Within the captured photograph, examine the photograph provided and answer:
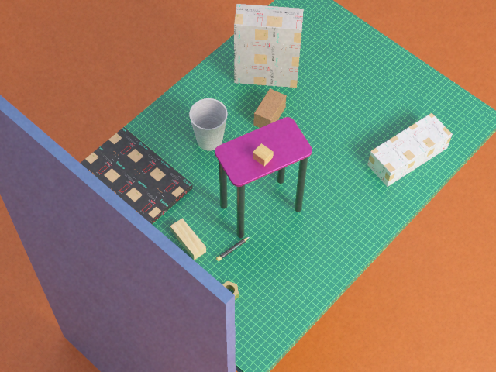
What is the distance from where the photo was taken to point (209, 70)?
2.368 metres

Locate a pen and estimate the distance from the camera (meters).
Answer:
[232,249], 2.105 meters

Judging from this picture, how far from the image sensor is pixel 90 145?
3.156m

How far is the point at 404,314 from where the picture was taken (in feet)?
9.373

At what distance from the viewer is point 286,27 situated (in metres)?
2.151

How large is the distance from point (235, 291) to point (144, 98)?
4.491 feet

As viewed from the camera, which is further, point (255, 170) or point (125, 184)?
point (125, 184)

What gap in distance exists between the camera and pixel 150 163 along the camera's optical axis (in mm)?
2202

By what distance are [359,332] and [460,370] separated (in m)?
0.318

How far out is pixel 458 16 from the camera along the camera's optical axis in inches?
135.93

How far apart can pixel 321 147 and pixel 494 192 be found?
1.046 m

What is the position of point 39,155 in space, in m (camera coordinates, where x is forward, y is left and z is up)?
(1.601, 0.359, 0.053)

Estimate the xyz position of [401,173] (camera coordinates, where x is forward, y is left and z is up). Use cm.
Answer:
(219.3, -36.0, 2.8)

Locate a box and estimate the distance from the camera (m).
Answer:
(137,175), 2.186 m

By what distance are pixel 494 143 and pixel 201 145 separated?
1.338m

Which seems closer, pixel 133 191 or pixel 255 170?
pixel 255 170

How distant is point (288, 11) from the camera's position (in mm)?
2176

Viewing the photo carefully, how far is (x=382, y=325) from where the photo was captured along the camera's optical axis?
2838 mm
